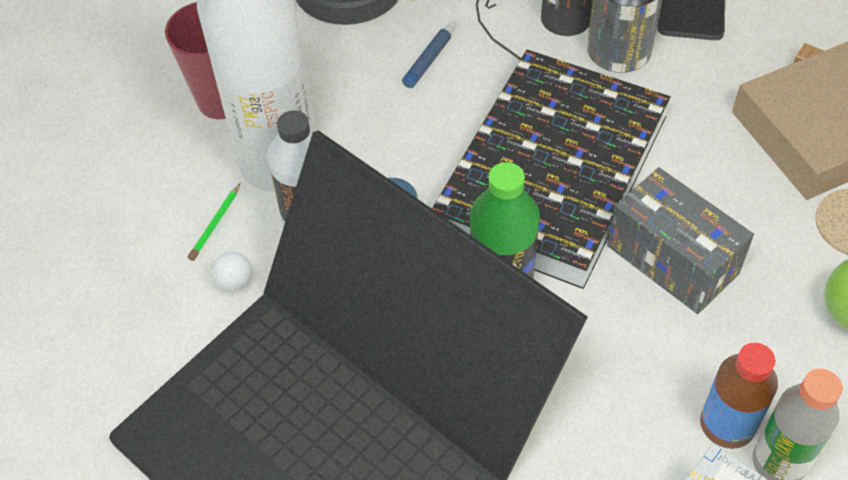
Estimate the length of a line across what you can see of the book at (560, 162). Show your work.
True span ≈ 17.0 cm
Opposite edges: (481, 125), (626, 194)
Span in pixels = √((626 - 481)² + (194 - 125)²) = 161 px
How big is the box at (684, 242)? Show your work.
True span ≈ 13.4 cm
Opposite edges: (624, 197), (733, 279)
Span in pixels = √((733 - 624)² + (279 - 197)²) = 136 px
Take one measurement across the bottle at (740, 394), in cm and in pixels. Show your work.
True span ≈ 5.0 cm
Opposite edges: (713, 381), (768, 408)
Span in pixels = √((768 - 713)² + (408 - 381)²) = 61 px
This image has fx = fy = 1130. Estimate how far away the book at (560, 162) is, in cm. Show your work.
Depth = focal length × true span / span in pixels = 1130 × 17.0 / 161 = 119.3 cm
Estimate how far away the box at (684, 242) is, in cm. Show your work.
Depth = focal length × true span / span in pixels = 1130 × 13.4 / 136 = 111.3 cm
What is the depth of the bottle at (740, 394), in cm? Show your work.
Depth = focal length × true span / span in pixels = 1130 × 5.0 / 61 = 92.6 cm
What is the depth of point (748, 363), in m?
0.927
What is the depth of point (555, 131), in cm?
118.8
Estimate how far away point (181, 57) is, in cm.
116.7
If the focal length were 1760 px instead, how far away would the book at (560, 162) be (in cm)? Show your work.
Depth = focal length × true span / span in pixels = 1760 × 17.0 / 161 = 185.8 cm
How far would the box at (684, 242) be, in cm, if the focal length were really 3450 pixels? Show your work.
Depth = focal length × true span / span in pixels = 3450 × 13.4 / 136 = 339.9 cm
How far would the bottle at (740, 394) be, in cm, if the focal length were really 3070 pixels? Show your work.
Depth = focal length × true span / span in pixels = 3070 × 5.0 / 61 = 251.6 cm
